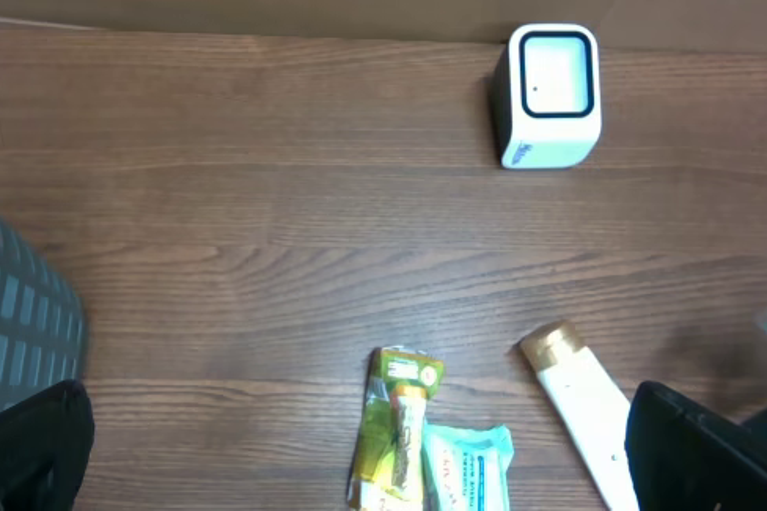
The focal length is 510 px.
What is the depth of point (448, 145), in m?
0.541
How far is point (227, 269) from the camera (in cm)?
48.1
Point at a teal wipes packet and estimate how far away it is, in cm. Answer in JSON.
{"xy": [466, 455], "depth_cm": 40.7}
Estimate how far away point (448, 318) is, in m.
0.476
